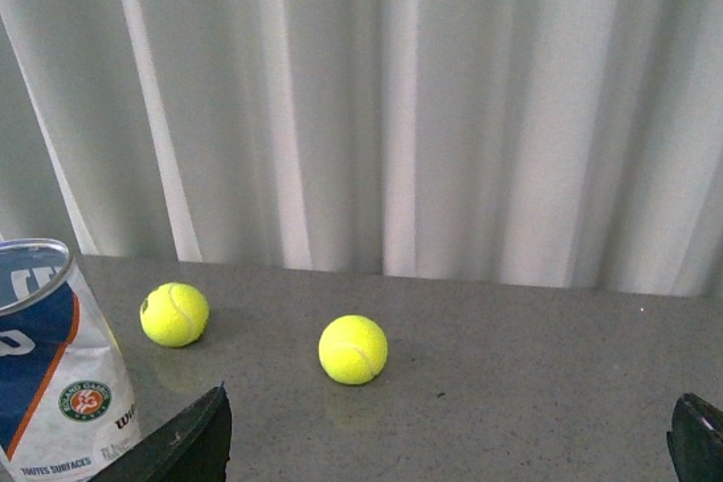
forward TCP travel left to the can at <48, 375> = 15.3 cm
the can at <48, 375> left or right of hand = left
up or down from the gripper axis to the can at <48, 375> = down
